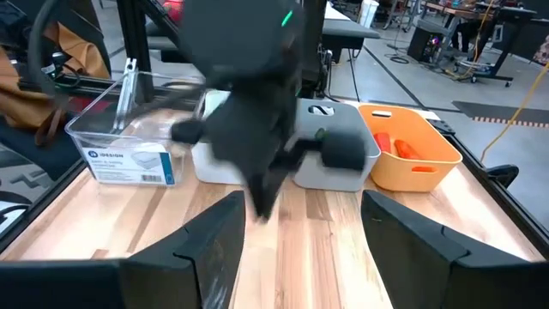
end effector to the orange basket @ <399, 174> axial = 13.0 in.
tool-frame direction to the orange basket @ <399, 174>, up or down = Down.
